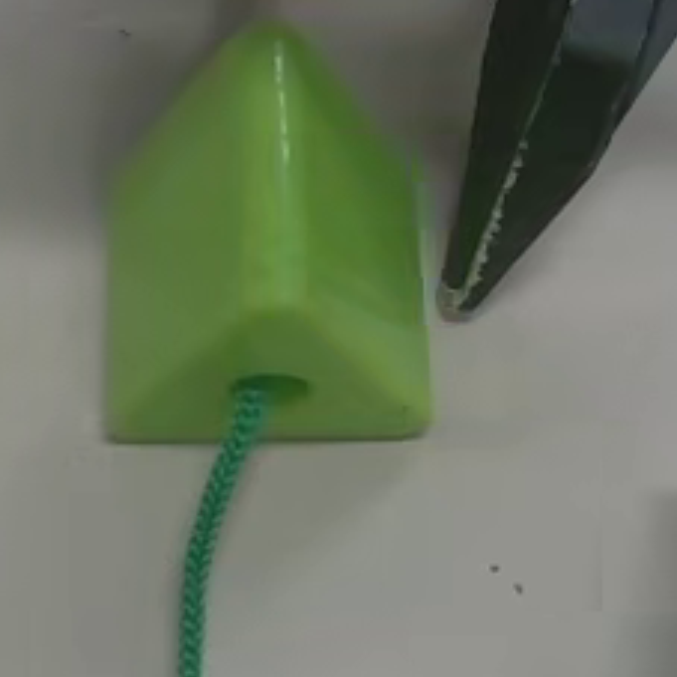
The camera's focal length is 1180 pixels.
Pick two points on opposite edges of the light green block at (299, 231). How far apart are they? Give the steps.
Physical size ≈ 3.1 cm
Edge pixels: (111, 231), (419, 231)
Size in pixels = 419 - 111 = 308 px
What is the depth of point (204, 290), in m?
0.103
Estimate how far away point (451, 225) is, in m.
0.129
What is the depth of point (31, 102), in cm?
14.1
